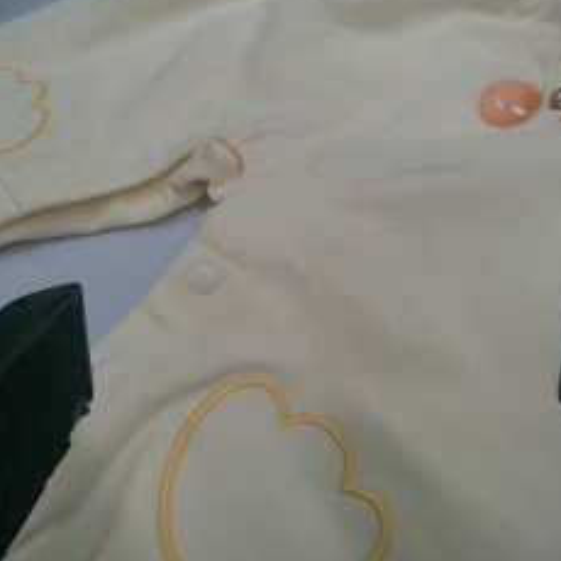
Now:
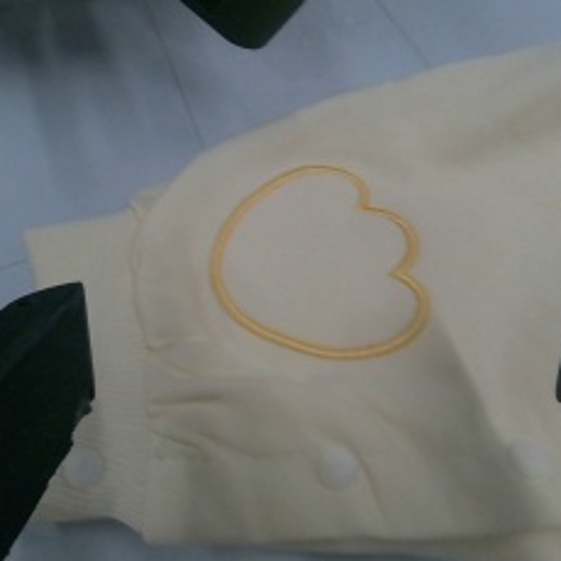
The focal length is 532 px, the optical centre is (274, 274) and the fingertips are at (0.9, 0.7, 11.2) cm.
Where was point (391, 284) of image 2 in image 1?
[30, 110]
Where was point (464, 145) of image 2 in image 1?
[83, 38]
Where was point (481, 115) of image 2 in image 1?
[92, 20]
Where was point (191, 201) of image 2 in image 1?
out of view
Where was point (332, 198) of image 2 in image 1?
out of view
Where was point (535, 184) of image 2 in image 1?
[130, 51]
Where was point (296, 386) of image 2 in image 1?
out of view
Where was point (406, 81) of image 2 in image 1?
[41, 10]
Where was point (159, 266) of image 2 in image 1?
out of view
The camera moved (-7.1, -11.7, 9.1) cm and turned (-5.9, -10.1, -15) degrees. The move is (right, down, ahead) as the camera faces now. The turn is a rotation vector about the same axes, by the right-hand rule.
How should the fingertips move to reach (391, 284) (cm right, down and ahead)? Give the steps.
Match in image 1: (30, 110)
Lens distortion: small
Without the rotation = (30, 110) rotated by (5.9, 10.1, 15) degrees = (183, 14)
Disparity in y = 14 − 284 = -270 px
Pixels from centre = 14 − 274 = -260 px
Depth = (focal length × move down − pixels from centre × move ahead) ÷ disparity = (532 × (-11.7) − (-260) × 9.1) ÷ (-270) = (-6224.4 − (-2366)) ÷ (-270) = -3858.4 ÷ (-270) = 14.3 cm
Right of the camera = (x − centre x) × depth ÷ focal length = (391 − 274) × 14.3 ÷ 532 = 3.1 cm
Down from the camera = (y − centre y) × depth ÷ focal length = (284 − 274) × 14.3 ÷ 532 = 0.3 cm
From the fingertips = (right, down, depth) − fingertips = (3.1, 0.3, 14.3) − (0.9, 0.7, 11.2) = (2.2, -0.4, 3.1) cm
Between the fingers? no
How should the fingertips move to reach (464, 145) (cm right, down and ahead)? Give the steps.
Match in image 1: (83, 38)
Lens distortion: small
Without the rotation = (83, 38) rotated by (5.9, 10.1, 15) degrees = (250, -51)
Disparity in x = 250 − 464 = -214 px
Pixels from centre = 250 − 274 = -24 px
Depth = (focal length × move right − pixels from centre × move ahead) ÷ disparity = (532 × (-7.1) − (-24) × 9.1) ÷ (-214) = (-3777.2 − (-218.4)) ÷ (-214) = -3558.8 ÷ (-214) = 16.6 cm
Right of the camera = (x − centre x) × depth ÷ focal length = (464 − 274) × 16.6 ÷ 532 = 5.9 cm
Down from the camera = (y − centre y) × depth ÷ focal length = (145 − 274) × 16.6 ÷ 532 = -4.0 cm
From the fingertips = (right, down, depth) − fingertips = (5.9, -4.0, 16.6) − (0.9, 0.7, 11.2) = (5.0, -4.7, 5.4) cm
Between the fingers? no
